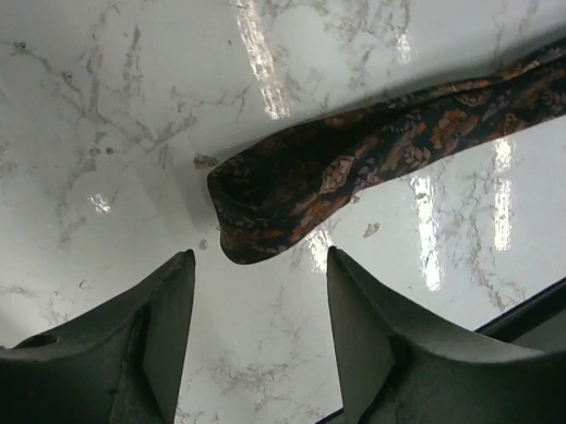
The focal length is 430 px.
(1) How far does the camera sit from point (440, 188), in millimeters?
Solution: Maybe 244 mm.
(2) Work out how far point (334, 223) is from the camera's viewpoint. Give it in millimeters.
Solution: Estimated at 225 mm.
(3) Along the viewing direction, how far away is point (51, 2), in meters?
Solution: I'd say 0.13 m.
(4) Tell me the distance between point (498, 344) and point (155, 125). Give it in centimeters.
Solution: About 14 cm.
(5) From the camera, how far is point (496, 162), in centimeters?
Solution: About 25 cm.
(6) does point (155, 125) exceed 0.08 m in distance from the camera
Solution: yes
